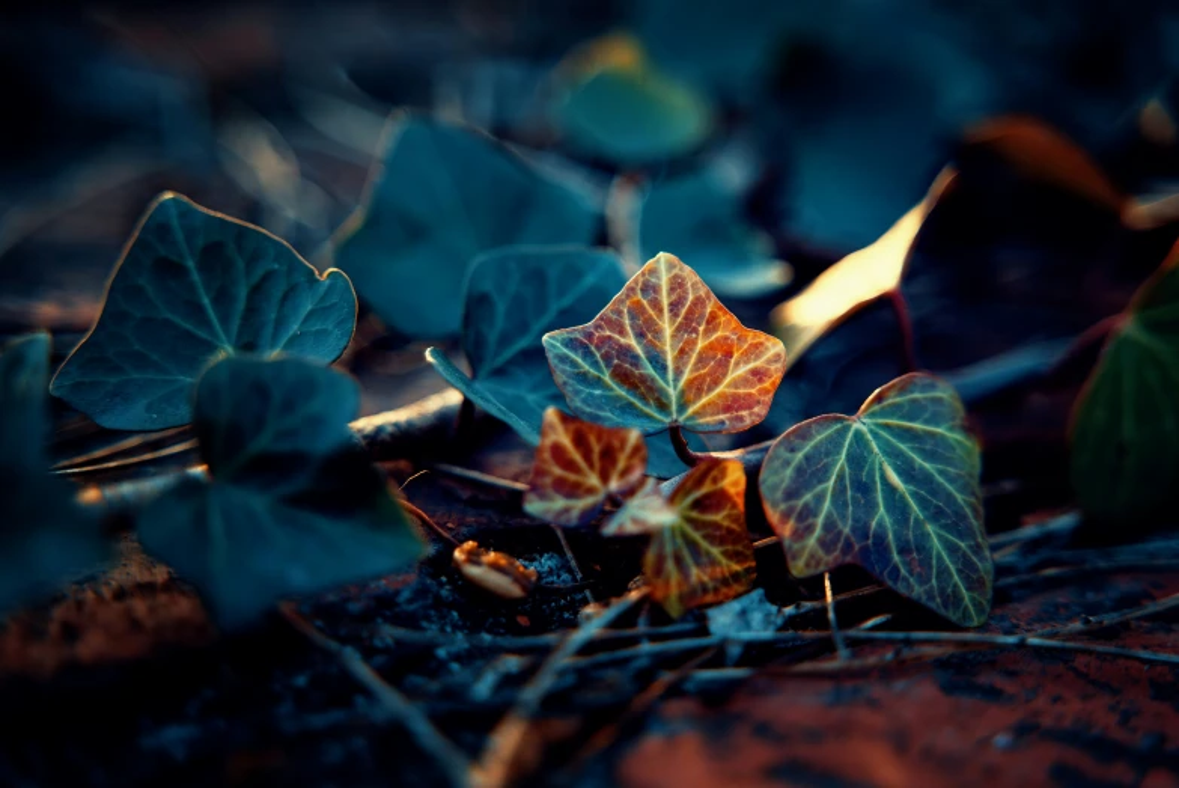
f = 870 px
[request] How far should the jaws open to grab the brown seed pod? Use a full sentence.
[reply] The breadth of the brown seed pod is about 0.6 cm.
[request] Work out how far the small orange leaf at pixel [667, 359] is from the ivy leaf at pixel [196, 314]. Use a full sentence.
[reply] distance from the small orange leaf at pixel [667, 359] to the ivy leaf at pixel [196, 314] is roughly 7.6 cm
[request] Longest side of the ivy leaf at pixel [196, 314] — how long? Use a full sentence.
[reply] Judging from the image, the ivy leaf at pixel [196, 314] is about 4.8 cm long.
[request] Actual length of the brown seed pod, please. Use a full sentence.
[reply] A ruler laid along the brown seed pod would read about 1.2 cm.
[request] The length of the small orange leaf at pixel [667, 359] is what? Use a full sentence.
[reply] At full length, the small orange leaf at pixel [667, 359] measures close to 3.7 cm.
